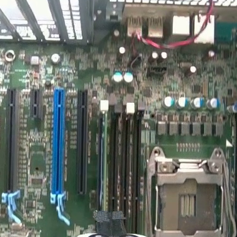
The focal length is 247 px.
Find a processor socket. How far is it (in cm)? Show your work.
Location: (189, 203)
Edge pixels: (147, 200), (223, 202)
Size in the image = sqrt((223 - 147)**2 + (202 - 200)**2) = 76 px
Real size ~ 7.1 cm
Distance from the camera = focal length * real size / size in the image = 247 * 7.1 / 76 = 23.1 cm
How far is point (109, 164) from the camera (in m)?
0.218
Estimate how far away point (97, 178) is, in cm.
21.8
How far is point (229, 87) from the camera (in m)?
0.225
